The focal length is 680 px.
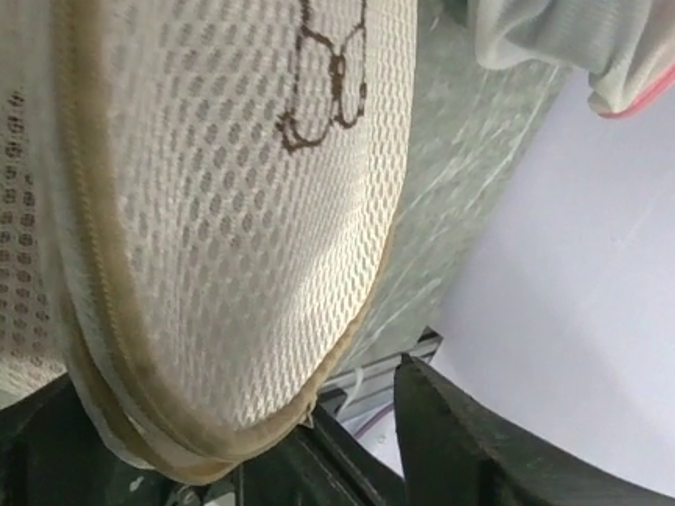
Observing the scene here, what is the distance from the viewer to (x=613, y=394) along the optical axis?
2.126 feet

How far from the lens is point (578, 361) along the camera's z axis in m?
0.66

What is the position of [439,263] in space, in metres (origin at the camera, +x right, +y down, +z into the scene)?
(0.091, 0.010, 0.619)

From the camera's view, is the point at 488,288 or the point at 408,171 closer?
the point at 408,171

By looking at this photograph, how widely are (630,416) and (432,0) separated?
44.9 centimetres

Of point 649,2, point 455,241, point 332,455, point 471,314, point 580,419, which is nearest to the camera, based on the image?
point 332,455

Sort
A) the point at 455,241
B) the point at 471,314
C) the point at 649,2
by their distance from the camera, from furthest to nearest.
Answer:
1. the point at 471,314
2. the point at 455,241
3. the point at 649,2

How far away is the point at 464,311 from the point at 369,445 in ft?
0.61

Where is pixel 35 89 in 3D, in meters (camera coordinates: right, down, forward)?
(-0.034, -0.018, 0.075)

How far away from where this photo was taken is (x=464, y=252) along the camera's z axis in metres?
0.66

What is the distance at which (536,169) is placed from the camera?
67.8 cm

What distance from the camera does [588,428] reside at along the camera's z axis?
0.66 metres

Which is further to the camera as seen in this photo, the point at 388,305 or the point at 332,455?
the point at 388,305

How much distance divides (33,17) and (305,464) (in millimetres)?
142

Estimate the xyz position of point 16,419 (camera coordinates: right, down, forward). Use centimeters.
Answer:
(-4.8, 2.5, 9.7)

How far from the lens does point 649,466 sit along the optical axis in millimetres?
632

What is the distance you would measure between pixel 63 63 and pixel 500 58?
32.2 cm

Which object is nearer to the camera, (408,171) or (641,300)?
(408,171)

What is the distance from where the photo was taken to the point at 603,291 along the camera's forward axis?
0.65 m

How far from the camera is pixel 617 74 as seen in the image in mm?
310

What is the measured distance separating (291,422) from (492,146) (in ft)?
1.41

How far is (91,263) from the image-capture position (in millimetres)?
82
